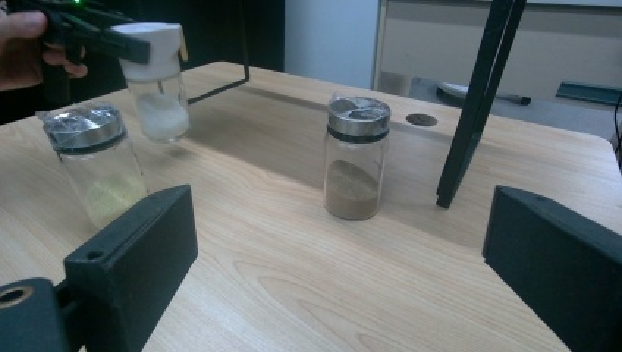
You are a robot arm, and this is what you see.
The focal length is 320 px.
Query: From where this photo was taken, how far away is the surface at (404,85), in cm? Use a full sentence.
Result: Relative to the camera, the surface at (404,85) sits at a depth of 221.2 centimetres.
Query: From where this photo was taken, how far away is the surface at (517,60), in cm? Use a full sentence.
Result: Relative to the camera, the surface at (517,60) sits at a depth of 138.2 centimetres.
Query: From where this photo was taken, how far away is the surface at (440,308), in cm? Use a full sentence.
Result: Relative to the camera, the surface at (440,308) sits at a depth of 24.5 centimetres.
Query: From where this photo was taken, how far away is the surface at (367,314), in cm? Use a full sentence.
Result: Relative to the camera, the surface at (367,314) sits at a depth of 24.2 centimetres.
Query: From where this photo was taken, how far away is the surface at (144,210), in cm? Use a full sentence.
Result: Relative to the camera, the surface at (144,210) sits at a depth of 7.6 centimetres.
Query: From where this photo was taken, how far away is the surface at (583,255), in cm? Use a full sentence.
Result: Relative to the camera, the surface at (583,255) sits at a depth of 6.7 centimetres.
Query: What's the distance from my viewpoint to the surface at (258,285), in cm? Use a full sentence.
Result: The surface at (258,285) lies at roughly 26.7 centimetres from the camera.
